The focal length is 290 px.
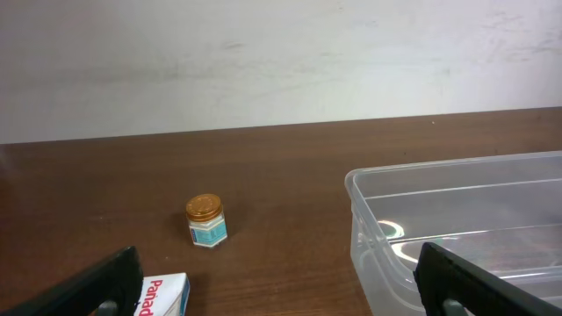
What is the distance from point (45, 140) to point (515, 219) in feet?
2.71

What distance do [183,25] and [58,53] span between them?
24.2 cm

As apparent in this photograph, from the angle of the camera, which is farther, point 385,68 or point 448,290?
point 385,68

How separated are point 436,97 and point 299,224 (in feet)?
1.58

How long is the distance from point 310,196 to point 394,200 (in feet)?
0.45

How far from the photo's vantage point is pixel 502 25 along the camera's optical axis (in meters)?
0.57

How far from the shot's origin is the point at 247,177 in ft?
1.48

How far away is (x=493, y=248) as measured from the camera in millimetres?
309

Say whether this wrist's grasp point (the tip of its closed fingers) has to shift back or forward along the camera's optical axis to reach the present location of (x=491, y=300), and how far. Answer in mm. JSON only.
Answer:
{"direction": "back", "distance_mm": 33}

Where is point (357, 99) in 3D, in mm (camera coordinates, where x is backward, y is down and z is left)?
(-619, -128, -165)

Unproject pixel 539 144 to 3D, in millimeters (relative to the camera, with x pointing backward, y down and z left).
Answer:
(-516, -26, -472)

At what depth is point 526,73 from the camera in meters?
0.63

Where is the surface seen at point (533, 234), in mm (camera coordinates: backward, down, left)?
(-325, 88, -290)

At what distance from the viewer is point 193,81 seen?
1.873 ft

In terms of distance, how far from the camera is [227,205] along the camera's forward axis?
391 millimetres

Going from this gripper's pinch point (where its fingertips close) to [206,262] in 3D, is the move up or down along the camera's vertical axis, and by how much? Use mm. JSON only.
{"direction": "down", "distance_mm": 79}

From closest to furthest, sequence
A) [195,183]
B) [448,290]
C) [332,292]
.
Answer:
[448,290] < [332,292] < [195,183]

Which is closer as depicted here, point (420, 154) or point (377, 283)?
point (377, 283)

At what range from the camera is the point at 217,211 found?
0.31m

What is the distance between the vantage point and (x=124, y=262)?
85 mm

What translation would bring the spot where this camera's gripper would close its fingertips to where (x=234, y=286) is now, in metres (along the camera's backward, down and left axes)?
(-0.185, 0.092, 0.045)

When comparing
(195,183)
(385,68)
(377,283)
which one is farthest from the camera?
(385,68)

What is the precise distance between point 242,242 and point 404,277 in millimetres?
199

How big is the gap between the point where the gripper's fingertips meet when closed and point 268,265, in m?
0.22

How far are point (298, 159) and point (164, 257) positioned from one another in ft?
0.87

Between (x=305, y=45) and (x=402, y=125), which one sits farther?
(x=402, y=125)

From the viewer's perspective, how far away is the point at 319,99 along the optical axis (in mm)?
613
